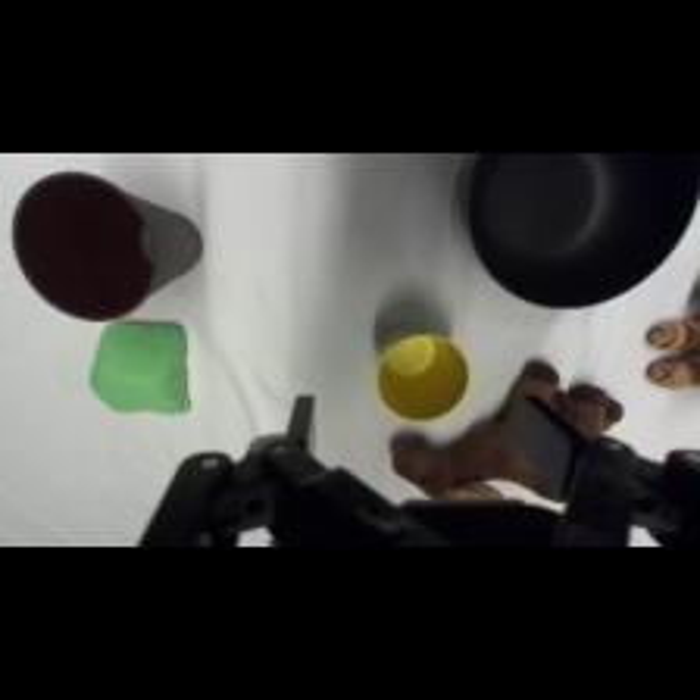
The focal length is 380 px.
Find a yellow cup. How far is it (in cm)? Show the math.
Position in the image: (423, 376)
Edges: (379, 378), (467, 378)
Size in the image = 467 - 379 = 88 px
Actual size ~ 8.3 cm
Depth = focal length * actual size / size in the image = 380 * 8.3 / 88 = 35.8 cm
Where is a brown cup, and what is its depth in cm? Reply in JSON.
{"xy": [98, 242], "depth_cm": 31.3}
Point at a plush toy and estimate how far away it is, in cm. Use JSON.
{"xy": [495, 448], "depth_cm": 37.4}
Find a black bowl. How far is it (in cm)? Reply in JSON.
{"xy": [582, 223], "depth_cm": 35.1}
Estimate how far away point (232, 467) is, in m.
0.104
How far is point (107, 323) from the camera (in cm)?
39.0
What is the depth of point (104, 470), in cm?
44.3
